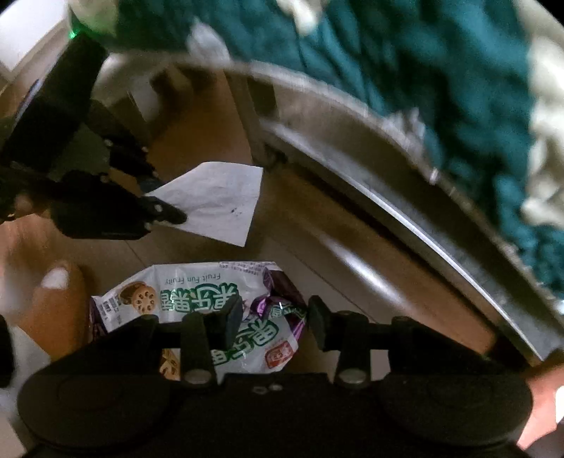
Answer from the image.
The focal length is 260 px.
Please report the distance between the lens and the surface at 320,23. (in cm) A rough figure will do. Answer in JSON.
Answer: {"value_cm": 10}
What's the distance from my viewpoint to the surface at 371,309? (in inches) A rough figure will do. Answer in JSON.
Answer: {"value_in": 12}
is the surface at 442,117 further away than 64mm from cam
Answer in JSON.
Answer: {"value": true}
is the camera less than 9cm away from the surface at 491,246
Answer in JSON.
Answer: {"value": false}
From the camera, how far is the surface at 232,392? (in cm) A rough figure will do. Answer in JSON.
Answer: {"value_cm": 5}
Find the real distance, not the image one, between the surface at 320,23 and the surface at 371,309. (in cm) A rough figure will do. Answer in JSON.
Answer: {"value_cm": 29}
